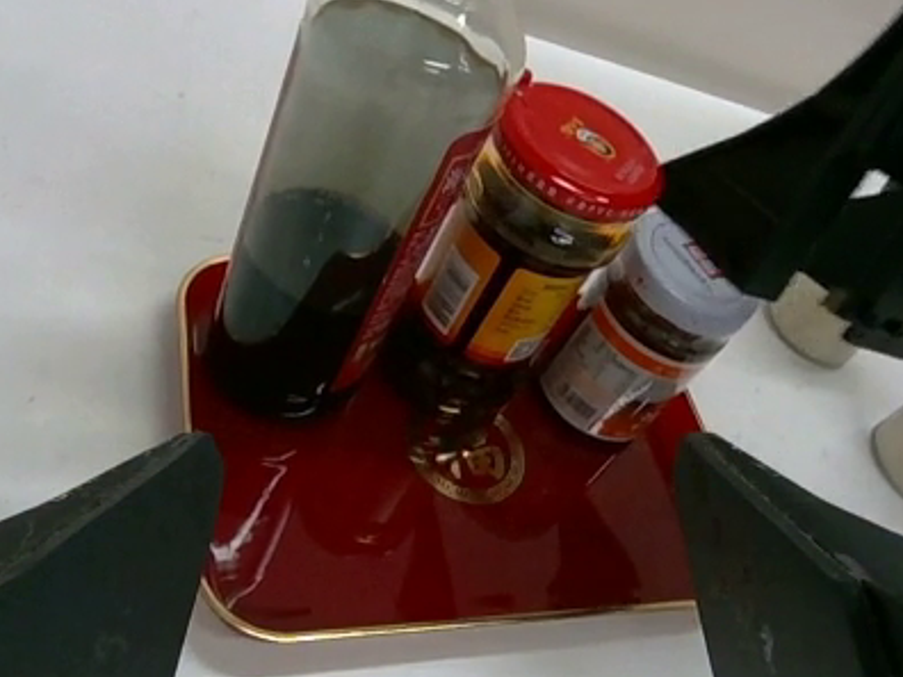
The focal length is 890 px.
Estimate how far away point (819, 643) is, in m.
0.089
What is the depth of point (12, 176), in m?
0.375
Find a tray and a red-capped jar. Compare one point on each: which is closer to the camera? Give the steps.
Tray: pixel (343, 541), depth ≈ 32.7 cm
Red-capped jar: pixel (562, 181), depth ≈ 28.9 cm
Compare the depths: 28.9 < 32.7
Closer to the camera: red-capped jar
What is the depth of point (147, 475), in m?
0.120
